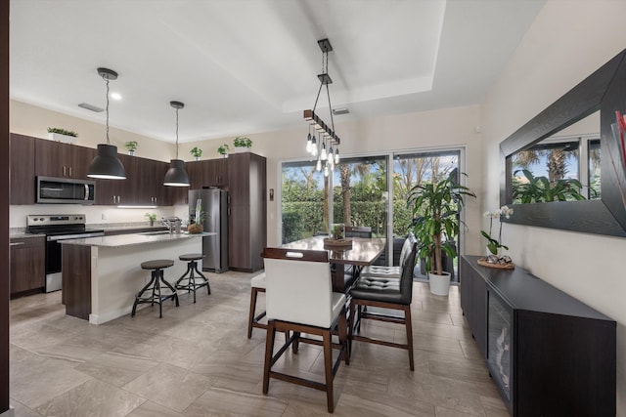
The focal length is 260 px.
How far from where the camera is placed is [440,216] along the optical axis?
12.2ft

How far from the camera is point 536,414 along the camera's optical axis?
51.8 inches

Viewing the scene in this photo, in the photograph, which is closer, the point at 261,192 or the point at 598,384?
the point at 598,384

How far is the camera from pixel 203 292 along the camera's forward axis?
387 centimetres

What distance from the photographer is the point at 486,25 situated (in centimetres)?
222

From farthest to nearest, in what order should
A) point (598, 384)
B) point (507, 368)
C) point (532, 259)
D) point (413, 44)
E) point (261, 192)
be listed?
point (261, 192) → point (413, 44) → point (532, 259) → point (507, 368) → point (598, 384)

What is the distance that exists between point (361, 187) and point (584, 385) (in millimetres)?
3727

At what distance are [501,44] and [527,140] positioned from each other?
3.45 ft

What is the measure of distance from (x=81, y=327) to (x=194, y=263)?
132 cm

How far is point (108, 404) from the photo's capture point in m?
1.67

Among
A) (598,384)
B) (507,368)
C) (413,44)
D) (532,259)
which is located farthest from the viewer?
(413,44)

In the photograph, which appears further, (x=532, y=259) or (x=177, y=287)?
(x=177, y=287)

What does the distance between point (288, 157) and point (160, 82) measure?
2499mm

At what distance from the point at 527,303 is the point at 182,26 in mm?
3441

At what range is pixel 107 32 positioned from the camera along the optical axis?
2.45m

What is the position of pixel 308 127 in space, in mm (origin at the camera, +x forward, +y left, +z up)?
(5094, 88, 1617)

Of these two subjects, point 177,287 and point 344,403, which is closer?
point 344,403

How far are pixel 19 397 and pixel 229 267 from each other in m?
3.47

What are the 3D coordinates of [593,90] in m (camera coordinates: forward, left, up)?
(1.41, -1.54, 0.65)

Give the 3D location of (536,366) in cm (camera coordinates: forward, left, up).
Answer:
(131, -115, -81)

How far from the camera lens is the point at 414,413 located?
160 cm

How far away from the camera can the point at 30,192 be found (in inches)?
148

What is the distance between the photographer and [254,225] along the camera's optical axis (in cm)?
512
